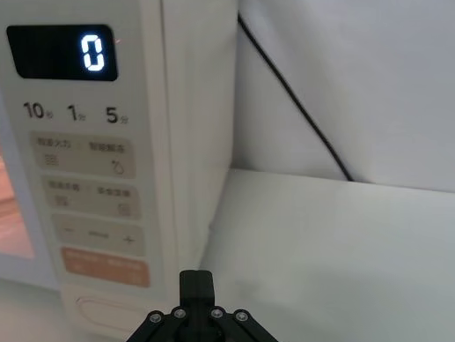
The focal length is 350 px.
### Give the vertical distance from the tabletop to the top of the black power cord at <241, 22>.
It reaches 19.4 centimetres.

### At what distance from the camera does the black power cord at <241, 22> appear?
About 39.1 centimetres.

